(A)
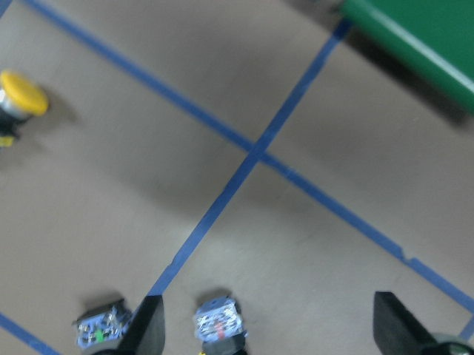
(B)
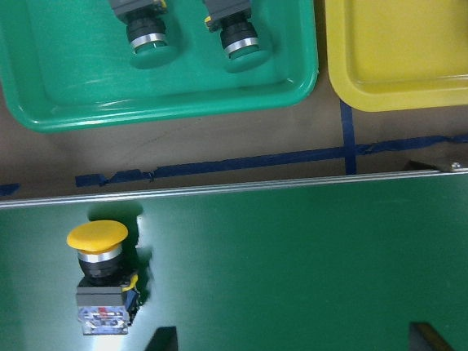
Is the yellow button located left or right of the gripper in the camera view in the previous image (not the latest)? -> left
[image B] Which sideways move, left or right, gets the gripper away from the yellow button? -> right
